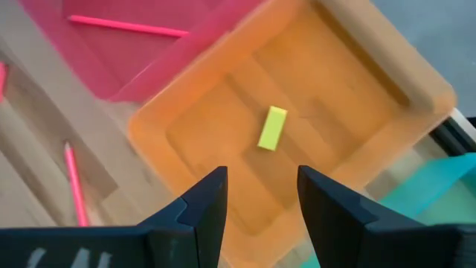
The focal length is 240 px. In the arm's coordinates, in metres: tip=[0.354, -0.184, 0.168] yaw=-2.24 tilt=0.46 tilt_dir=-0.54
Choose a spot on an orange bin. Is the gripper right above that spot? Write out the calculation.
Orange bin: at (358, 88)
Spot straight below the gripper: (262, 164)
Gap right in the picture ~ 0.114 m
Gap up in the picture ~ 0.089 m
Picture right, in the arm's axes = (cos(yaw), sin(yaw)) = (cos(-2.24), sin(-2.24)) = (-0.620, -0.784)
Picture up, in the arm's axes = (-sin(yaw), cos(yaw)) = (0.784, -0.620)
Move = gap right * picture right + gap up * picture up = 0.114 * (-0.620, -0.784) + 0.089 * (0.784, -0.620) = (-0.001, -0.145) m
Goal = tip + move = (0.354, -0.184) + (-0.001, -0.145) = (0.353, -0.329) m
Distance to move = sqrt((-0.001)**2 + (-0.145)**2) = 0.145 m
Lined up (within 0.02 m)? 0.145 >= 0.02, so no
